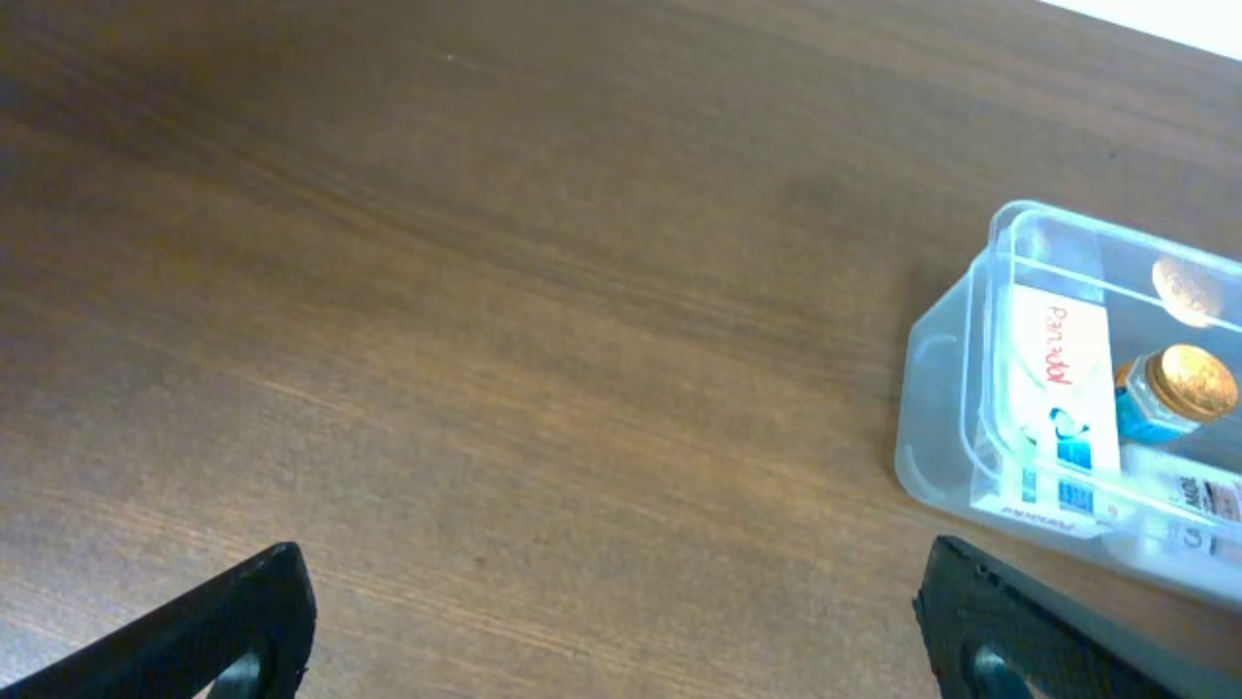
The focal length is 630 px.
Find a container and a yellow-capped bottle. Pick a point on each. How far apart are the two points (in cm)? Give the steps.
Container: pixel (1079, 294), depth ≈ 33.0 cm
Yellow-capped bottle: pixel (1175, 381), depth ≈ 31.8 cm
Gap across the image ≈ 6.1 cm
Depth gap = 33.0 - 31.8 = 1.2 cm
Total distance = √(gap across the image² + depth gap²) = √(6.1² + 1.2²) = 6.2 cm
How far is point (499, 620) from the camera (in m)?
0.28
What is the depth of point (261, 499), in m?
0.29
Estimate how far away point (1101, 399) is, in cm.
31.1
